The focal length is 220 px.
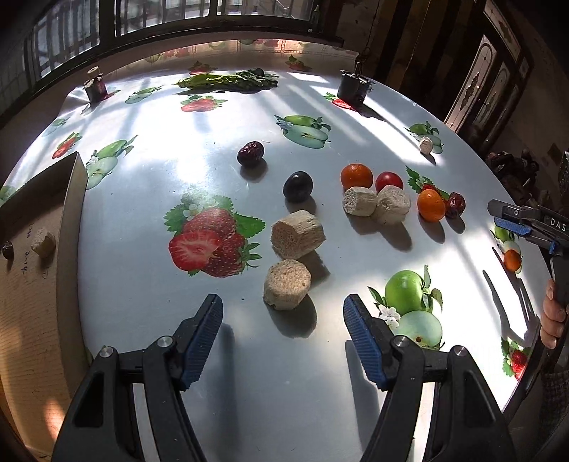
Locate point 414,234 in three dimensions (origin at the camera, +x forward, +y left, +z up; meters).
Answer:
(0.187, -0.128, 0.005)

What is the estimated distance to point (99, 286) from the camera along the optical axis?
0.118m

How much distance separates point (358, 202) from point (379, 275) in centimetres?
6.2

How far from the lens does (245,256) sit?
15.1 cm

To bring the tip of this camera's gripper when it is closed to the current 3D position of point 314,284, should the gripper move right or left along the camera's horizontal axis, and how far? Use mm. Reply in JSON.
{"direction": "right", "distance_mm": 21}

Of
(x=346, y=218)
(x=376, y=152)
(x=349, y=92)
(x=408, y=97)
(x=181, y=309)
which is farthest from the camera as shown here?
(x=408, y=97)

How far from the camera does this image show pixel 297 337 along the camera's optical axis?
0.411 ft

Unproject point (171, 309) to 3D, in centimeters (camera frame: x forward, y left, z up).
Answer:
(12.2, 7.2, -4.5)

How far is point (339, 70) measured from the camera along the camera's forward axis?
1.645 feet

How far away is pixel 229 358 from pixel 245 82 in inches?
15.94

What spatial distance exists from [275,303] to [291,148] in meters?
0.174

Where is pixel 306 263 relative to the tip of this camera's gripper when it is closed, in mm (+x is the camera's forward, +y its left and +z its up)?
(24, -17, 18)

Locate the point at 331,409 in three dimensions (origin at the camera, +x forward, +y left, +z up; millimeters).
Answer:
(101, -30, -103)

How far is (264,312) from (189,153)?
0.179 m

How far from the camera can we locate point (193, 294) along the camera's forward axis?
0.130m

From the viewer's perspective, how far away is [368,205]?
17.2cm

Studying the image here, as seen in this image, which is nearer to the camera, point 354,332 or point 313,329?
point 354,332

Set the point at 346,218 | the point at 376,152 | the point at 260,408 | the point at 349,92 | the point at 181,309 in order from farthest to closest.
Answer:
the point at 349,92 → the point at 376,152 → the point at 346,218 → the point at 181,309 → the point at 260,408

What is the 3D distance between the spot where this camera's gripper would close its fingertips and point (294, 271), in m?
0.017

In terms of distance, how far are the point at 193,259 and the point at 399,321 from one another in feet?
0.512

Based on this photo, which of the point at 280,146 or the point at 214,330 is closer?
the point at 214,330

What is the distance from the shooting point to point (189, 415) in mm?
88

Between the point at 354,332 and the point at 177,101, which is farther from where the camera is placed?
the point at 177,101

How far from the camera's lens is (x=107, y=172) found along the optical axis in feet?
0.588

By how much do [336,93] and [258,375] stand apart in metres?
0.494

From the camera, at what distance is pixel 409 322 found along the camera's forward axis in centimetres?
13.8

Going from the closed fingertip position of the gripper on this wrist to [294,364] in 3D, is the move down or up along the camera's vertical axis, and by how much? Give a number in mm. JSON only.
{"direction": "down", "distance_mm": 40}
